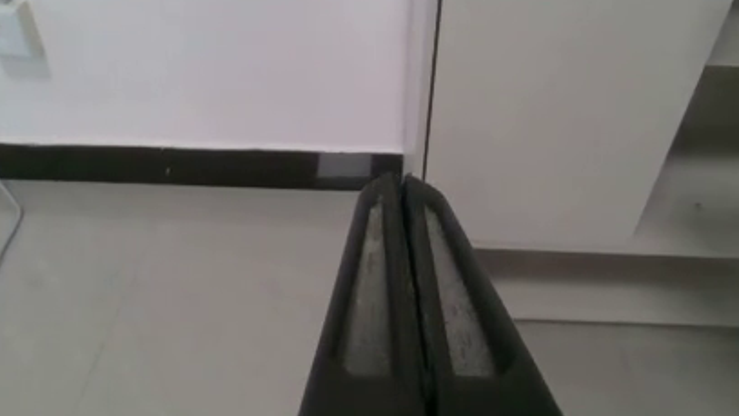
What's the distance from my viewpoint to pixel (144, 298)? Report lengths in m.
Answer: 0.839
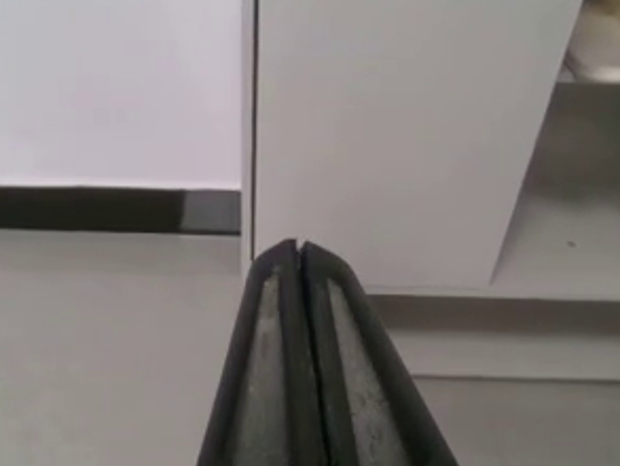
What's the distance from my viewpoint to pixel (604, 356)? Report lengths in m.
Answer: 0.898
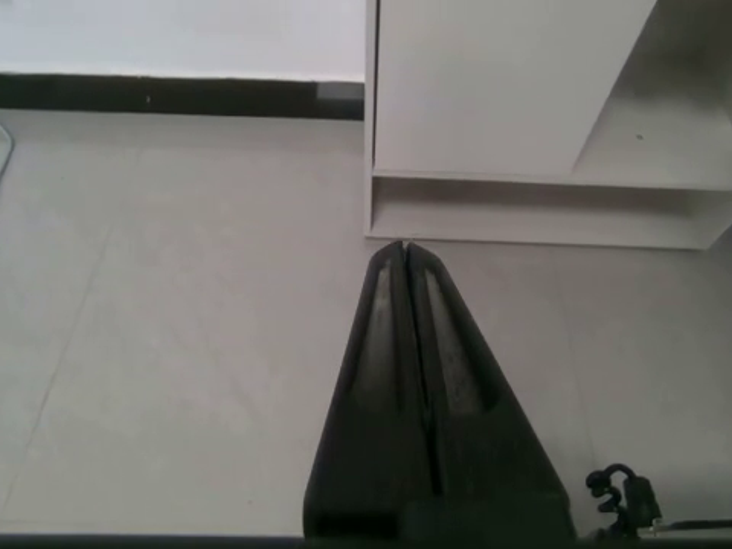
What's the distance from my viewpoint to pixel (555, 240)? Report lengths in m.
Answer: 0.783
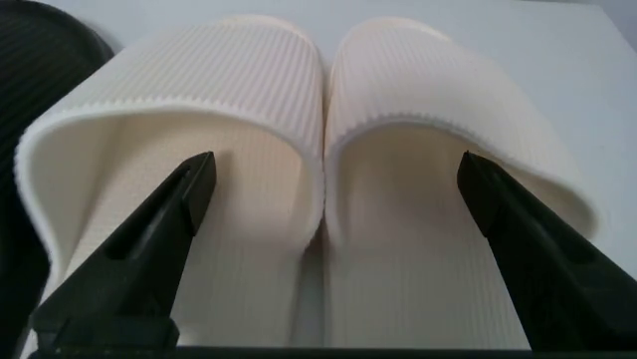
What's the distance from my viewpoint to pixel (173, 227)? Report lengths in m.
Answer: 0.089
